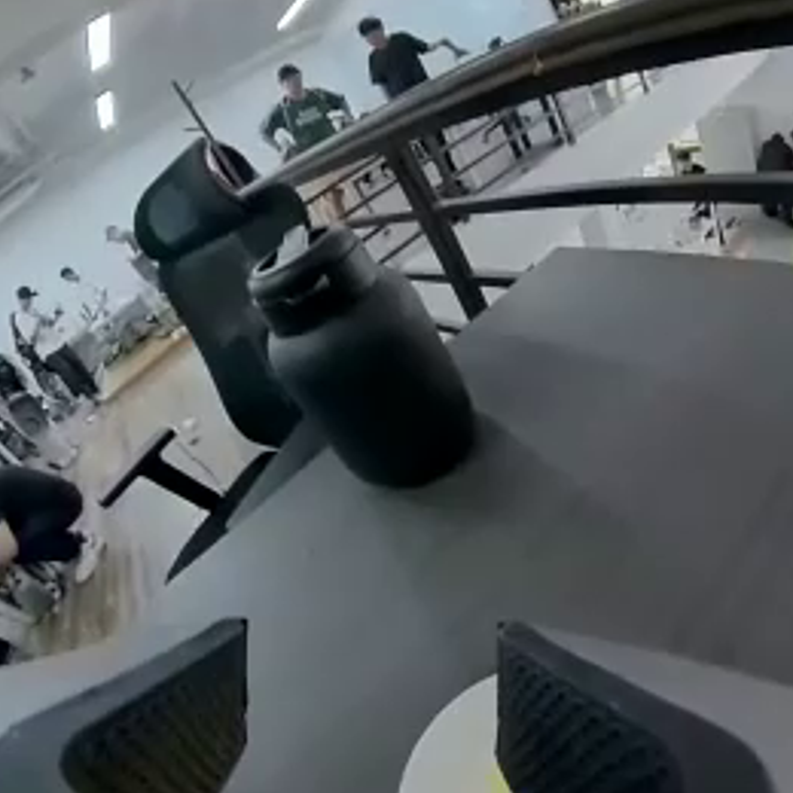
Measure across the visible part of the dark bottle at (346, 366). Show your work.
Physical span ≈ 12.3 cm
Opposite edges: (296, 400), (426, 314)
Span in the image = √((426 - 296)² + (400 - 314)²) = 156 px
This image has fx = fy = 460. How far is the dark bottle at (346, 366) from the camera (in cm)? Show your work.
Distance = focal length × physical span / span in the image = 460 × 12.3 / 156 = 36.3 cm
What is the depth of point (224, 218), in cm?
80.1
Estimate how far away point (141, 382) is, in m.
1.468
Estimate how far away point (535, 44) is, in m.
0.466
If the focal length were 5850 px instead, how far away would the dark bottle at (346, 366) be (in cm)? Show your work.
Distance = focal length × physical span / span in the image = 5850 × 12.3 / 156 = 461.2 cm
